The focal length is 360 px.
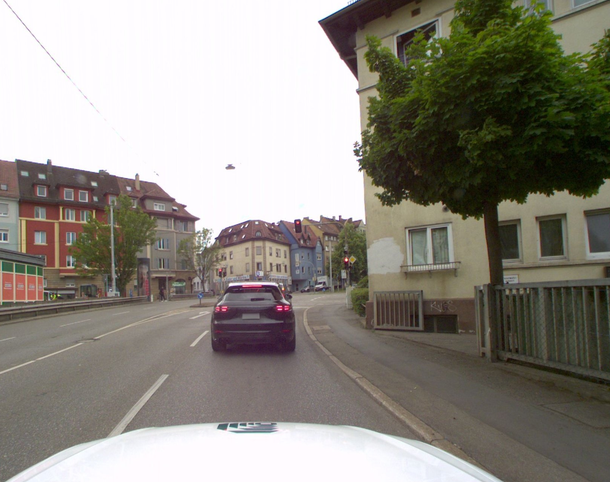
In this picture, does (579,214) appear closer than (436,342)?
No

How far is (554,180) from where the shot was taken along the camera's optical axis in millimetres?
6095

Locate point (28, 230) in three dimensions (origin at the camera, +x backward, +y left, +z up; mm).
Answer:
(-43719, 37221, 1629)

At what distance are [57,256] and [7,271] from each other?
33224 millimetres

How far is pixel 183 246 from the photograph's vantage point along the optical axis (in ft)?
178

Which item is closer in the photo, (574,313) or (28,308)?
(574,313)

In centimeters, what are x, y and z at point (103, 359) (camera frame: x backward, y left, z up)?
(-699, 434, -249)

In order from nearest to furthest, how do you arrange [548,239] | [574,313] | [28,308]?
[574,313]
[548,239]
[28,308]

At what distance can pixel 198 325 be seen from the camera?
13370 millimetres

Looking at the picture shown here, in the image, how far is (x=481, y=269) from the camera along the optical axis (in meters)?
10.5

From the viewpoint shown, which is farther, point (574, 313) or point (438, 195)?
point (438, 195)

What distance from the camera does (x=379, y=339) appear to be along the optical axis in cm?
940

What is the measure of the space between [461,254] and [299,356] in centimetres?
563

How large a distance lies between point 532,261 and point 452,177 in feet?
18.0

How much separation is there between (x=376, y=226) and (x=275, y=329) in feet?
18.0

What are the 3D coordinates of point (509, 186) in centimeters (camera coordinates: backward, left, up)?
(-649, -308, 78)

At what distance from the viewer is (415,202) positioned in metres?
7.29

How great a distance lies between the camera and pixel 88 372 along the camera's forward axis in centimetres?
585

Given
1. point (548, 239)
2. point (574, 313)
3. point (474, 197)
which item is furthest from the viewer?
point (548, 239)

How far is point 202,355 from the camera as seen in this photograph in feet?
24.7

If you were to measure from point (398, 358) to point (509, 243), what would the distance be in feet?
17.8

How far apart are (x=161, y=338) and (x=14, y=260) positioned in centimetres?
1510

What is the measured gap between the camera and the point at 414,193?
6930mm
